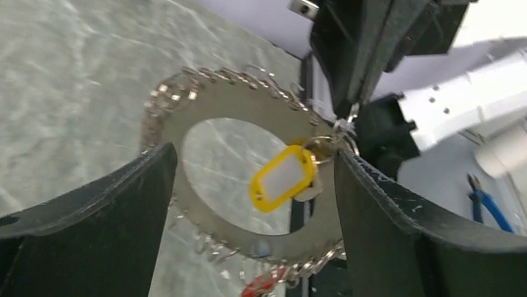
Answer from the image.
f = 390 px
**gripper aperture needed for the yellow key? Report lengths in cm. Tell me briefly.**
The yellow key: about 2.1 cm.

